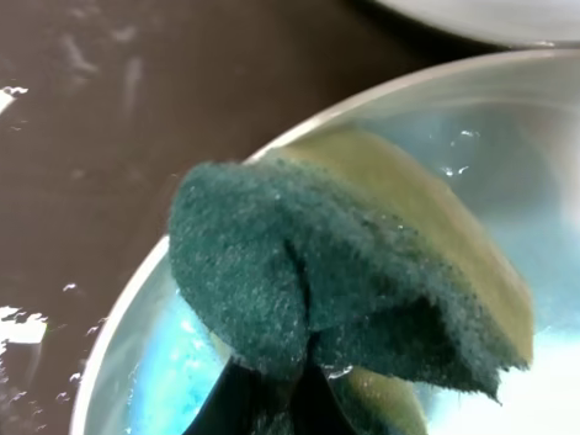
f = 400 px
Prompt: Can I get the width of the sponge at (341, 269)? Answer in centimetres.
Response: Roughly 5 cm.

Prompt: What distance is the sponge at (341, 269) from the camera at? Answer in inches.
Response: Roughly 3 in.

